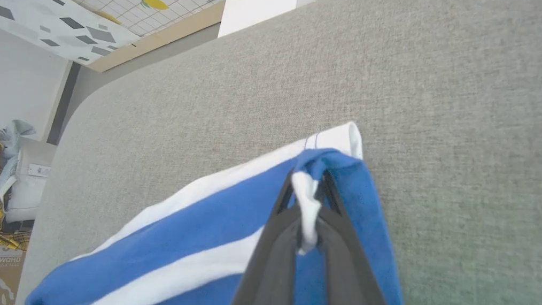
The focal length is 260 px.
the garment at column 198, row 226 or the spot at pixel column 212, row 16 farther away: spot at pixel column 212, row 16
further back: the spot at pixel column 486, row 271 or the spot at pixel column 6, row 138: spot at pixel column 6, row 138
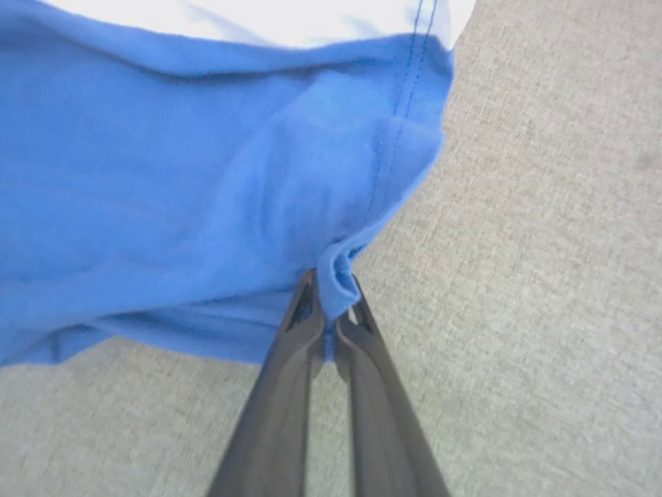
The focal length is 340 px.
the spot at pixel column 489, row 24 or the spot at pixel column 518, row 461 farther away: spot at pixel column 489, row 24
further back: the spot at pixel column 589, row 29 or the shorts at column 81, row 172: spot at pixel column 589, row 29
